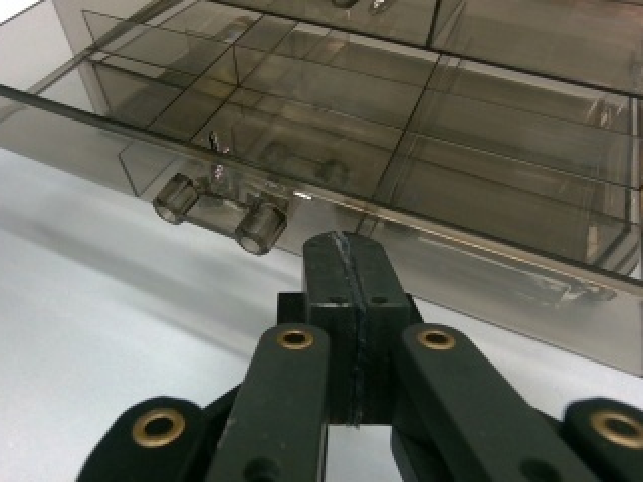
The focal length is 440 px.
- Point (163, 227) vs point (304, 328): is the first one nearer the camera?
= nope
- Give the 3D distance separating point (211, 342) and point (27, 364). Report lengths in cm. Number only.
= 5.8
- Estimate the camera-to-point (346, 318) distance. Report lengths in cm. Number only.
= 7.6
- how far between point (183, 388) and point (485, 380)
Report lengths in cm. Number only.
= 9.9
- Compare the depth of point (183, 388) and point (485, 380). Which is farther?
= point (183, 388)
